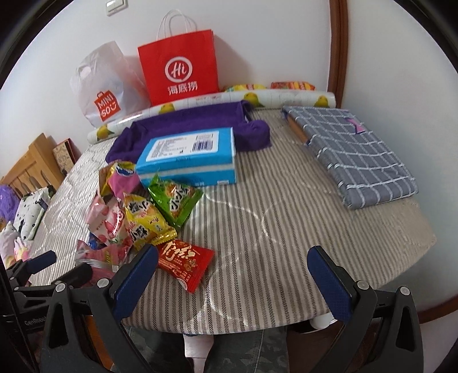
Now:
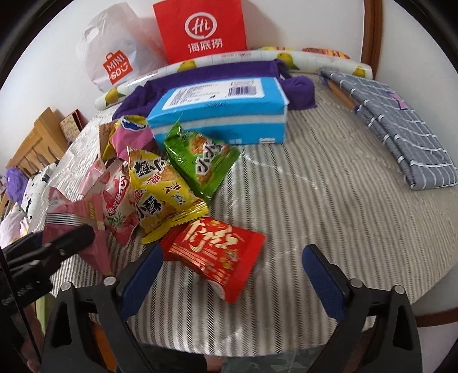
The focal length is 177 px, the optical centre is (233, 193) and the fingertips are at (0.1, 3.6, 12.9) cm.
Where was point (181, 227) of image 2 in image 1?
[161, 246]
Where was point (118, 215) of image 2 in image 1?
[117, 238]
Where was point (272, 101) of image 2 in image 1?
[223, 154]
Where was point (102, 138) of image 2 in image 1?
[100, 179]
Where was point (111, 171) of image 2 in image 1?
[109, 206]
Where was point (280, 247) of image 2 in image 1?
[226, 259]
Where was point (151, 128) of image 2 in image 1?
[138, 174]
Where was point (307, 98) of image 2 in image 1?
[262, 140]
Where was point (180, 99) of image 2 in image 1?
[158, 153]
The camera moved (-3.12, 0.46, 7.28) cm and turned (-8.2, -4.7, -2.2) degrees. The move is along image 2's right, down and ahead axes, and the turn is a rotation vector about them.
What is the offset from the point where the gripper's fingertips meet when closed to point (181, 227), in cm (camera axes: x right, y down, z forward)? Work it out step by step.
Same point in image 1: (161, 246)
Lens distortion: too large to triangulate
Estimated depth ~ 13.1 cm
Right of the camera ~ -4.0 cm
Down from the camera ~ 2.7 cm
Offset = (right, down, depth) - fingertips = (-4.0, 2.7, 13.1) - (0.1, 3.6, 12.9) = (-4.1, -0.9, 0.2) cm
Between the fingers? maybe
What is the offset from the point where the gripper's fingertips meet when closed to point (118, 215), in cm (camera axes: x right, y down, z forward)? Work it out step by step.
Same point in image 1: (117, 238)
Lens distortion: too large to triangulate
Estimated depth ~ 14.6 cm
Right of the camera ~ -11.3 cm
Down from the camera ~ 2.1 cm
Offset = (right, down, depth) - fingertips = (-11.3, 2.1, 14.6) - (0.1, 3.6, 12.9) = (-11.4, -1.5, 1.7) cm
Between the fingers? no
